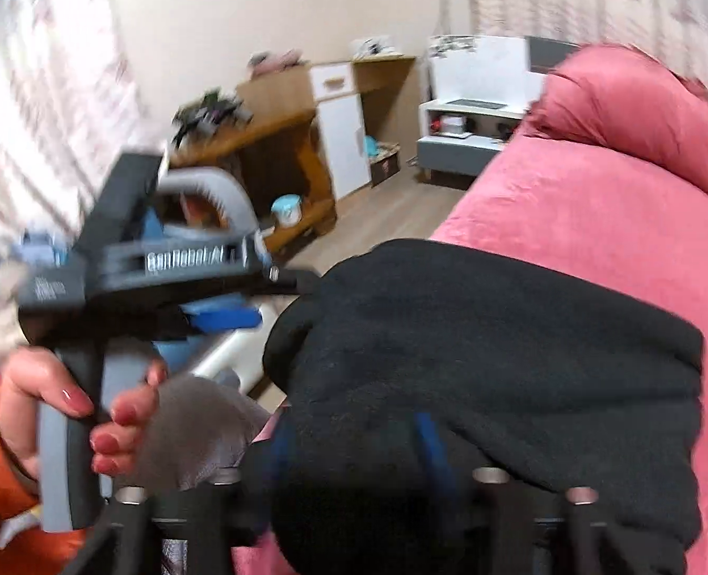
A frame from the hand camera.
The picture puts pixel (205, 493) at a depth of 61 mm.
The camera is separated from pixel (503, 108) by 1387 mm.
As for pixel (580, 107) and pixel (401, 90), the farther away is pixel (401, 90).
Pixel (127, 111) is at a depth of 780 mm.
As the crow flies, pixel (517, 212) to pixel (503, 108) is 1401 mm.
